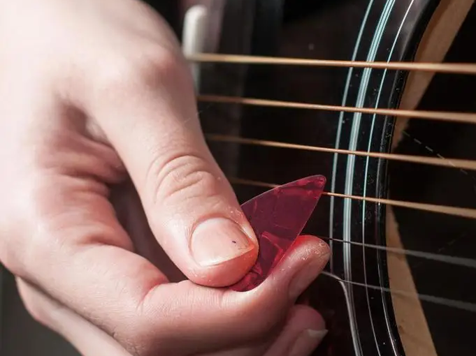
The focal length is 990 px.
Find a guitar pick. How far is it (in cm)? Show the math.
Pixel: (279, 224)
Edges: (238, 291), (312, 175)
Span in pixels = √((312 - 238)² + (291 - 175)²) = 138 px
Real span ≈ 2.6 cm
Distance = focal length × real span / span in pixels = 990 × 2.6 / 138 = 18.7 cm
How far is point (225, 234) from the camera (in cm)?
18.2
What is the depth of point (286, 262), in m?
0.185
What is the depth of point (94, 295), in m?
0.197
